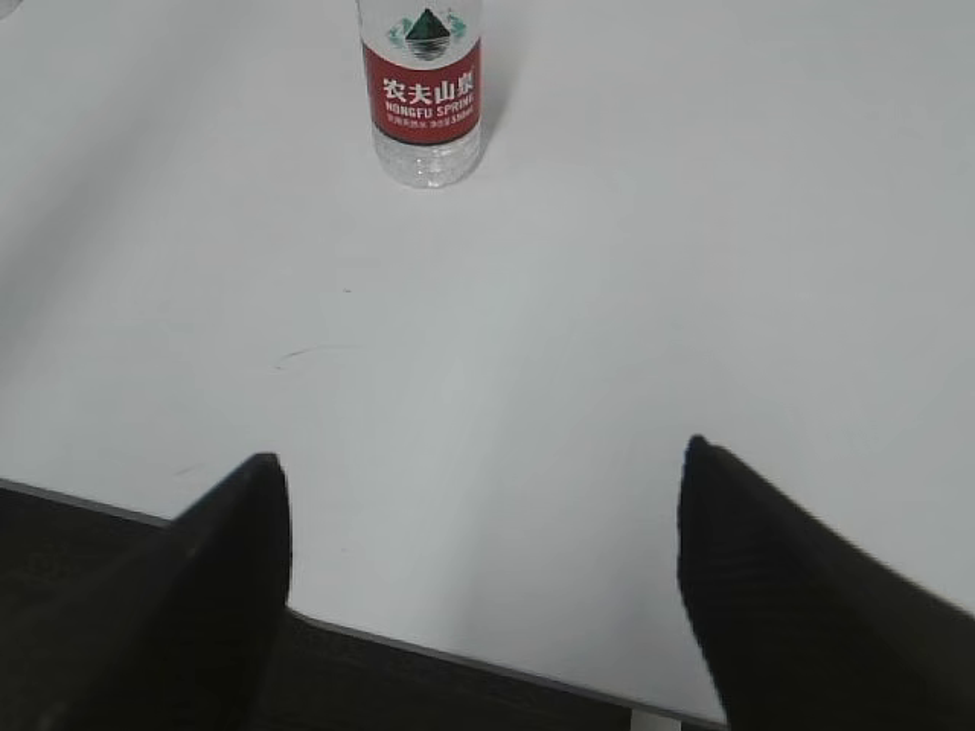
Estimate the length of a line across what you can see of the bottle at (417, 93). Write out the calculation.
Physical span ≈ 6.6 cm
Endpoints: (367, 94), (481, 93)
Apparent span = √((481 − 367)² + (94 − 93)²) = 114 px
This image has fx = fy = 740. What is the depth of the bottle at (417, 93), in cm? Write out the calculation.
Depth = focal length × physical span ÷ apparent span = 740 × 6.6 ÷ 114 = 42.8 cm
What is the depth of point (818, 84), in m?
0.55
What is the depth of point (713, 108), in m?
0.53
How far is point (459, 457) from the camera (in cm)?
37.4
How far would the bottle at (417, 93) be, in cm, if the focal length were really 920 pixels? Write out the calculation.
Depth = focal length × physical span ÷ apparent span = 920 × 6.6 ÷ 114 = 53.3 cm
